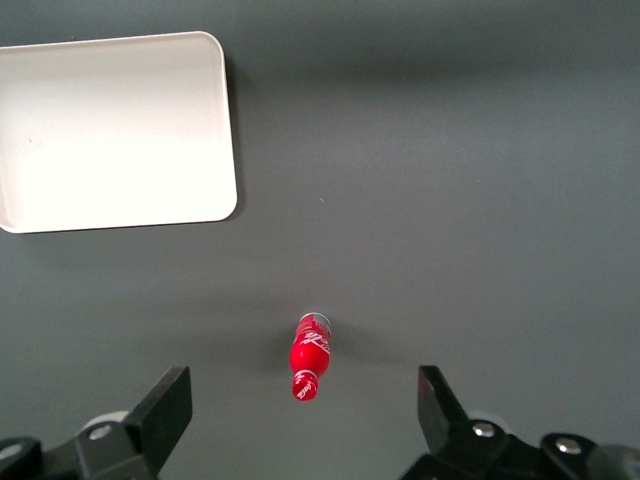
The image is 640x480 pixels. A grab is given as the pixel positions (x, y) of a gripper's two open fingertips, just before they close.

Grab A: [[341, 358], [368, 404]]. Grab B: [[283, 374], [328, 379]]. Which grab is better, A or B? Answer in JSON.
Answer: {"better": "B", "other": "misses"}

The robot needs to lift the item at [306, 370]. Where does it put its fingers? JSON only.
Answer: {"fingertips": [[287, 358], [331, 387]]}

